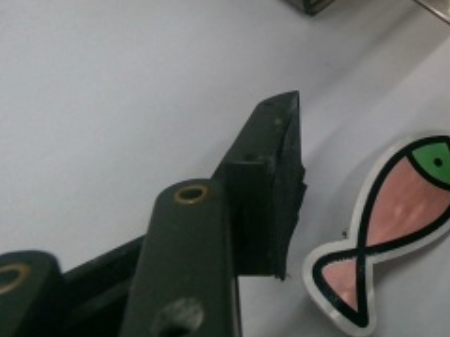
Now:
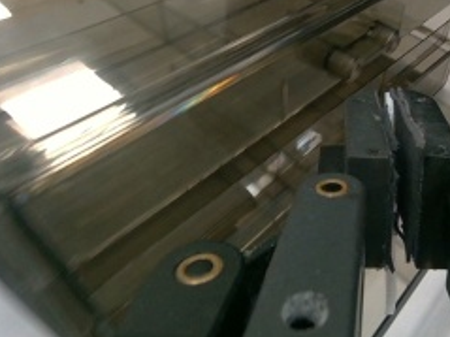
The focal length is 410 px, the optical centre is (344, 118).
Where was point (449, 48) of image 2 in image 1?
out of view
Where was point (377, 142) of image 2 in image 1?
on the gripper
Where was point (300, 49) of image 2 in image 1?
out of view
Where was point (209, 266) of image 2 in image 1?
on the gripper
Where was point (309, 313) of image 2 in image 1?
on the gripper
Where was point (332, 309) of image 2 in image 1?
on the gripper
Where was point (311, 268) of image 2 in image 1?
on the gripper
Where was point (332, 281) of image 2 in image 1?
on the gripper
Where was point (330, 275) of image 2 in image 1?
on the gripper
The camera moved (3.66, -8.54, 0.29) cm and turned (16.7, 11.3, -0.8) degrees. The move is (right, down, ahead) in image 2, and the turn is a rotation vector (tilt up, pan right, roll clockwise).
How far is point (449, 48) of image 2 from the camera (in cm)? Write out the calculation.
Match in image 1: out of view, so can't triangulate
Depth by eye ≈ 24.4 cm
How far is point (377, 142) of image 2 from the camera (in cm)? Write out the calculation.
Match in image 1: it moves with the camera, so can't triangulate
Depth by eye ≈ 8.3 cm
